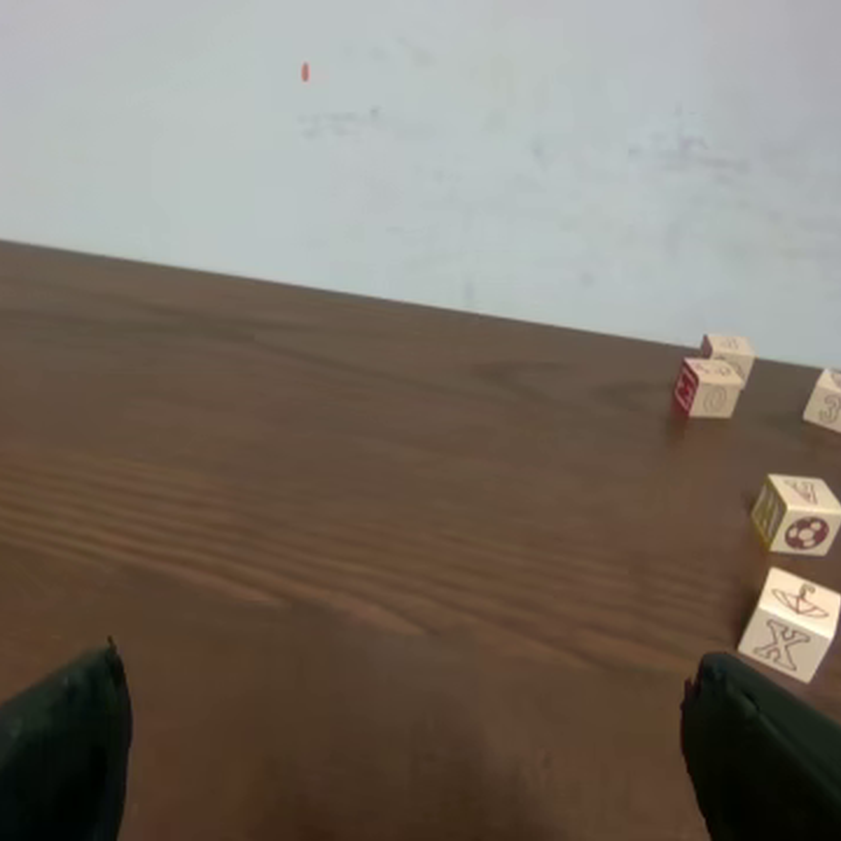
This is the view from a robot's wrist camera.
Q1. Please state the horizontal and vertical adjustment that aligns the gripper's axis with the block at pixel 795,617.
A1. 157 millimetres right / 134 millimetres down

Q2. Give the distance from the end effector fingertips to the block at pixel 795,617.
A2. approx. 268 millimetres

